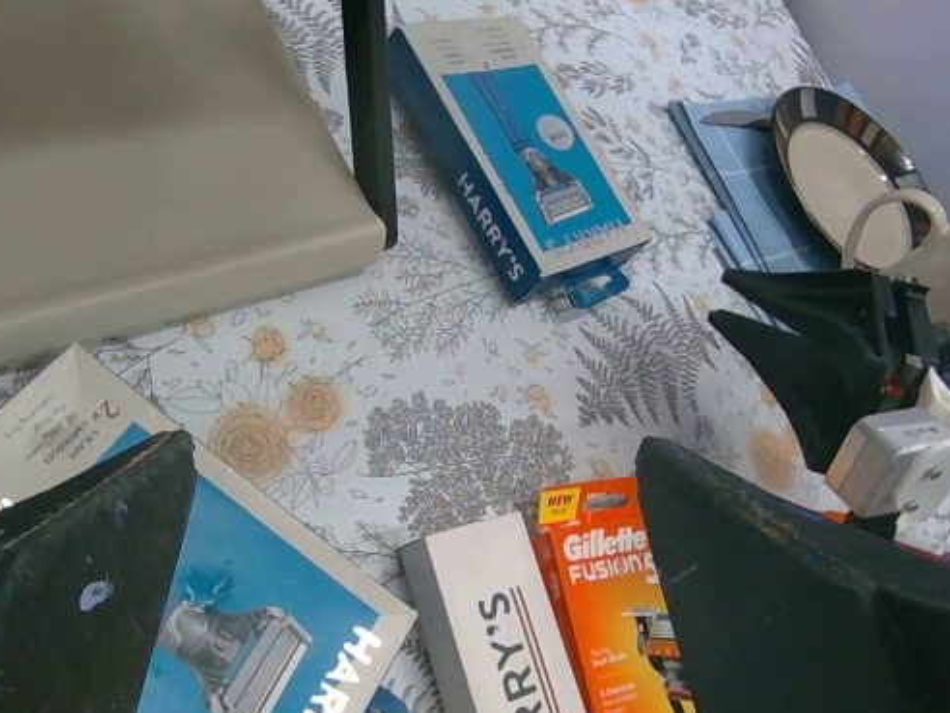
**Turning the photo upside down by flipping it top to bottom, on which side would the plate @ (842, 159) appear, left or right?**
right

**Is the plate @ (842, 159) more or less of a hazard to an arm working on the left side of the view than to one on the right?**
less

